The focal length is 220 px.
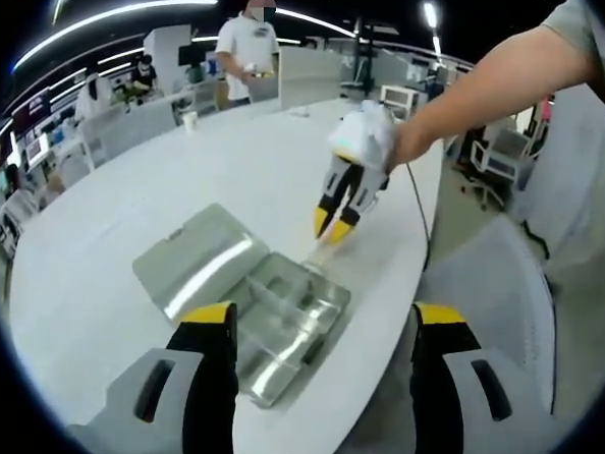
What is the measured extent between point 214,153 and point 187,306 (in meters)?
0.549

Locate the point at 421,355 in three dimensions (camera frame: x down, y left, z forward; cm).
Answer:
(5.6, -4.9, 7.0)

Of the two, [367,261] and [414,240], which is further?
[414,240]

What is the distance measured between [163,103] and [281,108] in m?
0.673

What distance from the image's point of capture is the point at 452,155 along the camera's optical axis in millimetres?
2390

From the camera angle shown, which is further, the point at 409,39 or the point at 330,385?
the point at 409,39

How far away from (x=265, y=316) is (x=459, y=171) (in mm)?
3033

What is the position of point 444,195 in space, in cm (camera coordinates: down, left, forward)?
(-29.6, -141.3, 181.4)

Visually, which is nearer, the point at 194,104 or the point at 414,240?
the point at 414,240

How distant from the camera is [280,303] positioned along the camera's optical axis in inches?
9.14

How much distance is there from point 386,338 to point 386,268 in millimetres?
118

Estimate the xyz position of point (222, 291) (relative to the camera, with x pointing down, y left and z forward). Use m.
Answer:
(0.080, 0.099, 0.246)

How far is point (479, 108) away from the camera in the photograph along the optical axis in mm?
178

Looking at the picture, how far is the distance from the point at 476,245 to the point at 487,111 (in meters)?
0.183

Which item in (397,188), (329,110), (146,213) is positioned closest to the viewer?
(146,213)

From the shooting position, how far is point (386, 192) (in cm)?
47.7

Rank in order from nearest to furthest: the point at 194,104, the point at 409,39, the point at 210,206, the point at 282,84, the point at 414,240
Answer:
1. the point at 210,206
2. the point at 414,240
3. the point at 282,84
4. the point at 194,104
5. the point at 409,39

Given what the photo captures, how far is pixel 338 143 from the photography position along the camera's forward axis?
22.5 cm

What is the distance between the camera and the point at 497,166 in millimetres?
1412

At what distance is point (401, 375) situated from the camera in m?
0.202

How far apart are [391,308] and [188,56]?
4223 millimetres

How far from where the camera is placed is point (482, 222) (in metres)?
1.513

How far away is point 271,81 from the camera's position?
1.274m
